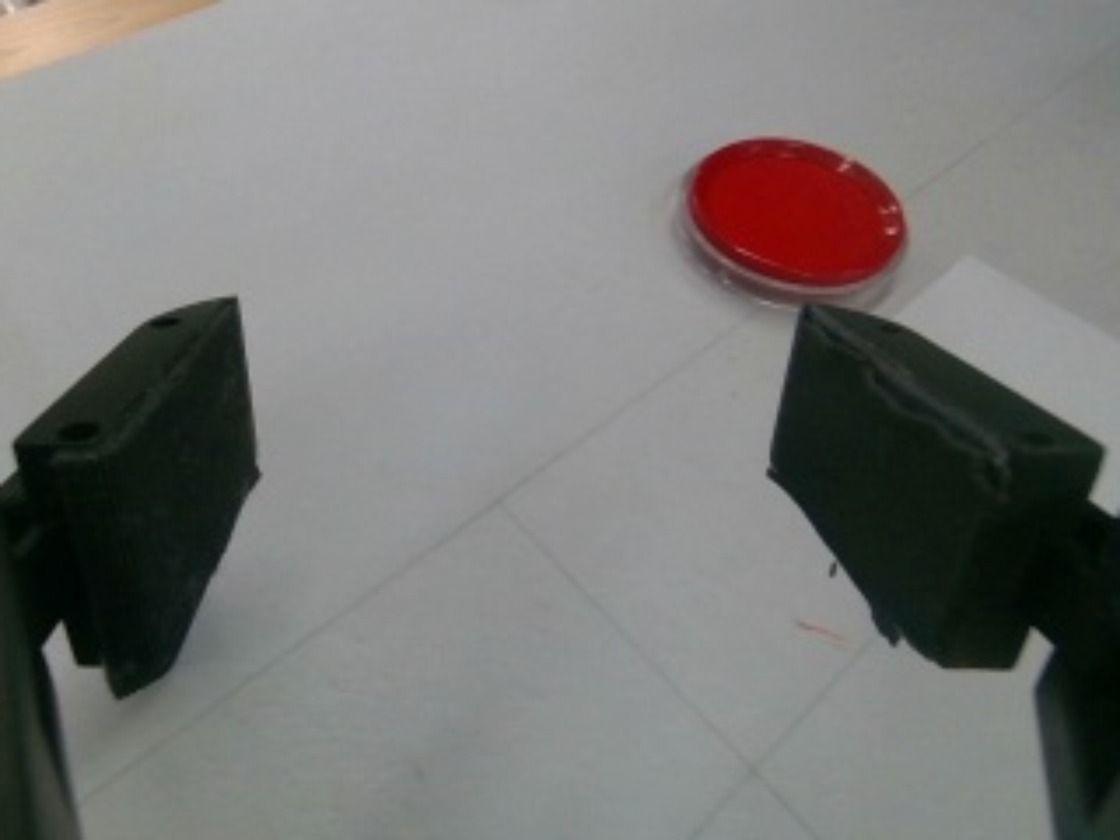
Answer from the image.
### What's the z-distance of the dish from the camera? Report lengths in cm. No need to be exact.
27 cm, roughly.

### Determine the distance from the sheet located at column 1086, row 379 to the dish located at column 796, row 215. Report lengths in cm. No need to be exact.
Just about 11 cm.

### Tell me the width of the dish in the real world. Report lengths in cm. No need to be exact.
Around 8 cm, I'd say.

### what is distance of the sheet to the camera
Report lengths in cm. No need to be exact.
The camera is 25 cm from the sheet.

